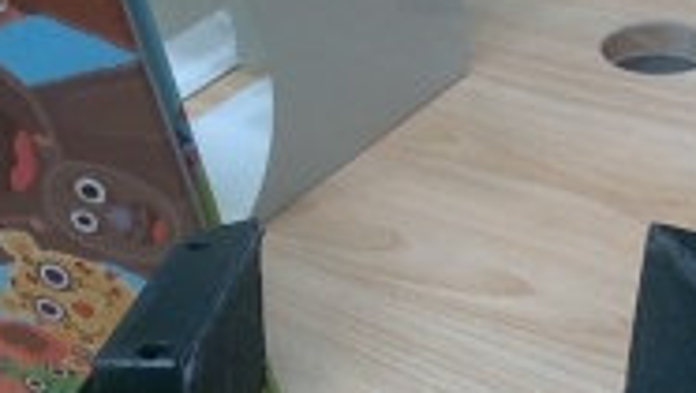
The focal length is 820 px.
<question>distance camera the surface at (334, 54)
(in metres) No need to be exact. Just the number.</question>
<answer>0.29</answer>
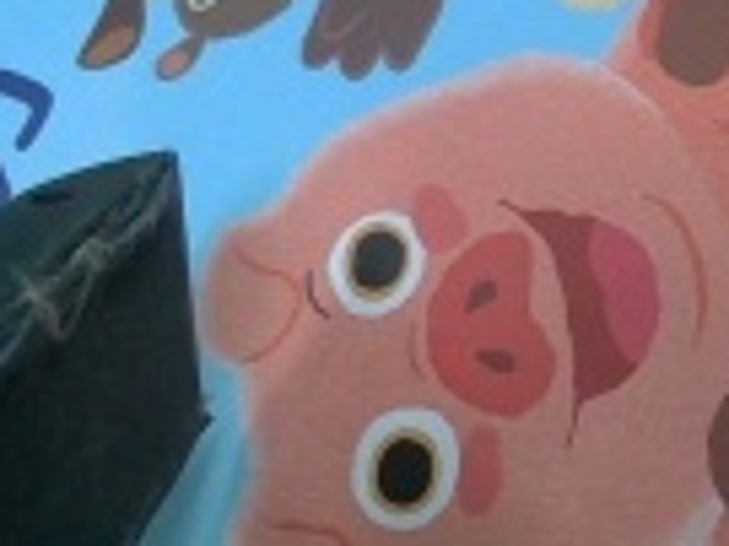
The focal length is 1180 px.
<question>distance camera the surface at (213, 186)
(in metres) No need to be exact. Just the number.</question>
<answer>0.11</answer>
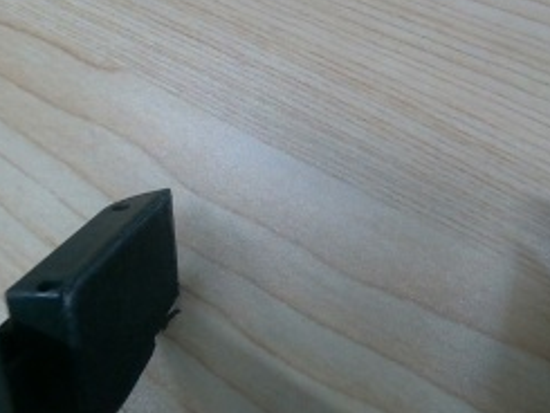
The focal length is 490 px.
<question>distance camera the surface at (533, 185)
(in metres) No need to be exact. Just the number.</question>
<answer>0.11</answer>
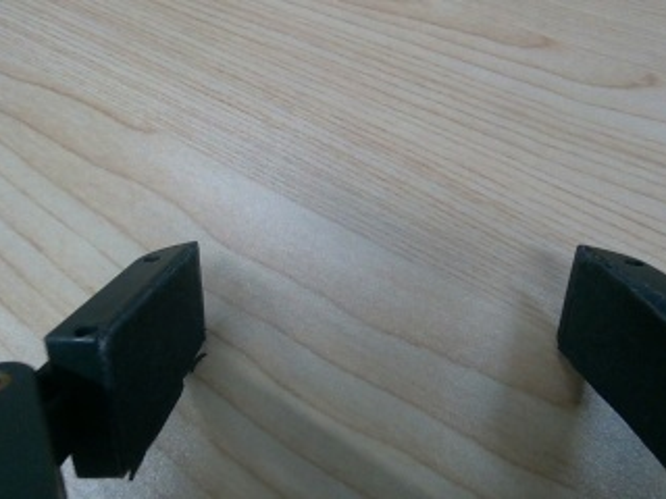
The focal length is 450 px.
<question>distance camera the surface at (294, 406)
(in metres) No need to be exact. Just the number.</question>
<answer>0.10</answer>
